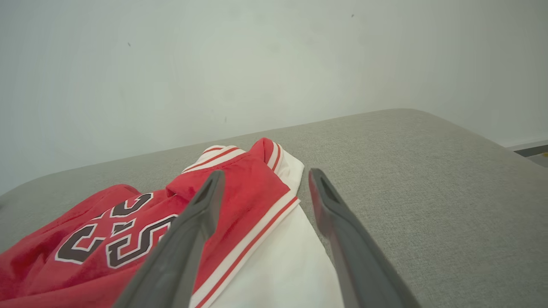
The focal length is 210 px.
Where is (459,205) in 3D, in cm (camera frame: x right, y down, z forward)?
(19.4, 3.6, 21.4)

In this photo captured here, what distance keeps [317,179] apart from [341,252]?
0.126 ft

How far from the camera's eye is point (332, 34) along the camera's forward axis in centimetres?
53.5

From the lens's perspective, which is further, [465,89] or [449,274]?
[465,89]

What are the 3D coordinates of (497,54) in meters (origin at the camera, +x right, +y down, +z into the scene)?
(0.632, -0.333, 0.552)

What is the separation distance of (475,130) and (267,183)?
0.821 metres

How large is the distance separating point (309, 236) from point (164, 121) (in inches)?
24.08

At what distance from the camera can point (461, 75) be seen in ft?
1.919

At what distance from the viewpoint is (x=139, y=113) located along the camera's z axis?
0.623m

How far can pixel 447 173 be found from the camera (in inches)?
10.09

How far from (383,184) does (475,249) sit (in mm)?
105

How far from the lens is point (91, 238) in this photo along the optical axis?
0.709 ft

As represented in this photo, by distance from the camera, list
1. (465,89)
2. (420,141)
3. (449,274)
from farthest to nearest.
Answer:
(465,89)
(420,141)
(449,274)

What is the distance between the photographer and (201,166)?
22.1 cm

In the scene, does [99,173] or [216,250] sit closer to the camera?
[216,250]

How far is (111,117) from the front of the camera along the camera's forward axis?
62.6 cm

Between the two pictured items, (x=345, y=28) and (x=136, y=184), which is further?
(x=345, y=28)

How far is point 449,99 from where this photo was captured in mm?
621

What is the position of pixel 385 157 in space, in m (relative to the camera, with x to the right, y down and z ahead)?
(0.161, -0.019, 0.302)

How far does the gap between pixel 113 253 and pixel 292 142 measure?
0.301 meters

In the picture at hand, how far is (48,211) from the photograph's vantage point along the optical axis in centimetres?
32.6

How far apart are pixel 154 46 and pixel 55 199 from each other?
427 millimetres

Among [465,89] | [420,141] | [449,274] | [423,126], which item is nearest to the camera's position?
[449,274]
